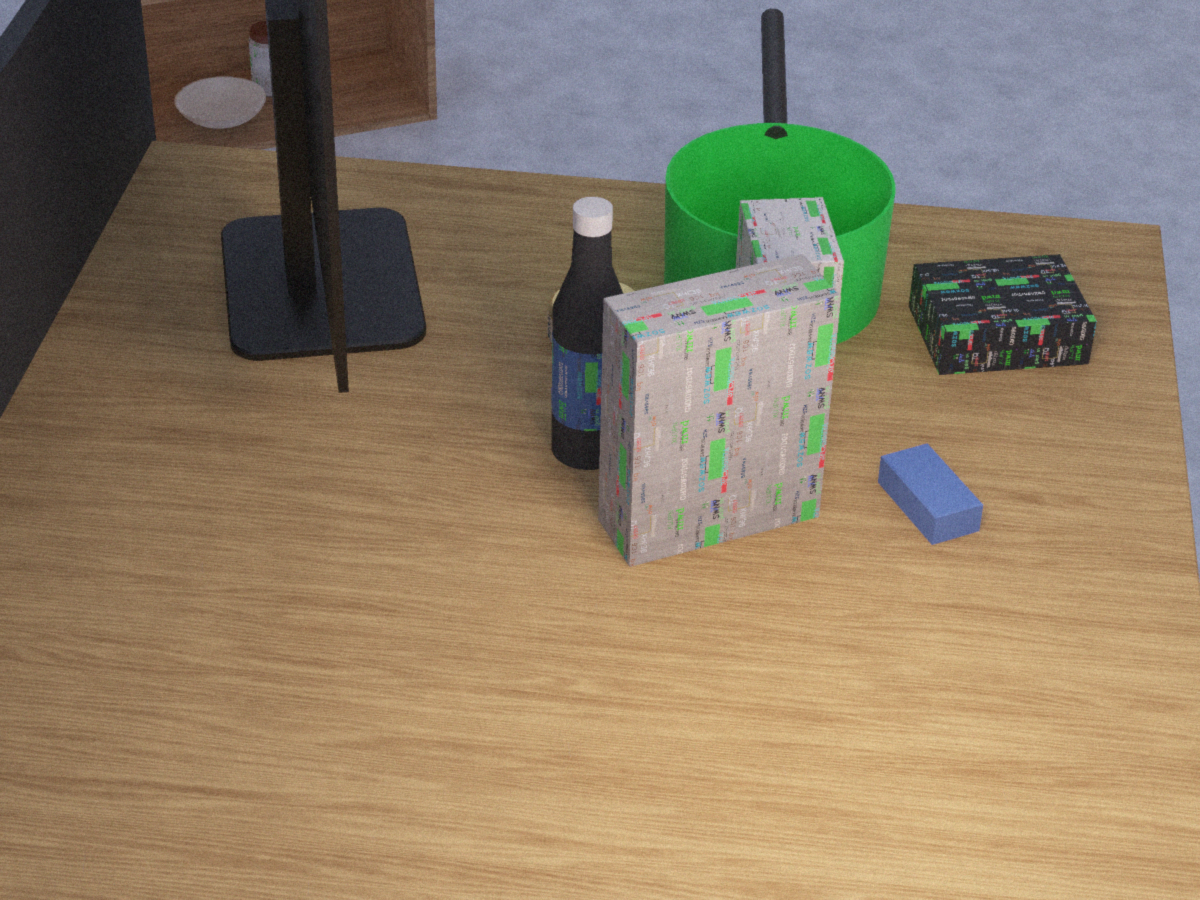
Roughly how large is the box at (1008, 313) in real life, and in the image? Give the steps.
Real size ≈ 15.0 cm
Opposite edges: (915, 320), (1089, 308)
Size in the image = √((1089 - 915)² + (320 - 308)²) = 174 px
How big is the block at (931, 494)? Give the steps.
Real size ≈ 9.0 cm
Opposite edges: (895, 452), (965, 534)
Size in the image = √((965 - 895)² + (534 - 452)²) = 108 px
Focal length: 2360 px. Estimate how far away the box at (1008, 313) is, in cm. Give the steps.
Depth = focal length × real size / size in the image = 2360 × 15.0 / 174 = 203.4 cm
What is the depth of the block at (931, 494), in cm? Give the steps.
Depth = focal length × real size / size in the image = 2360 × 9.0 / 108 = 196.7 cm
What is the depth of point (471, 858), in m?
1.58
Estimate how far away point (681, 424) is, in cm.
175.3
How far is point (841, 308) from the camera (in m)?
2.04
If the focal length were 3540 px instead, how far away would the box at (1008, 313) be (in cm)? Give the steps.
Depth = focal length × real size / size in the image = 3540 × 15.0 / 174 = 305.2 cm
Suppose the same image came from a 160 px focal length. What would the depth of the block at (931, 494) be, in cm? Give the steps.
Depth = focal length × real size / size in the image = 160 × 9.0 / 108 = 13.3 cm
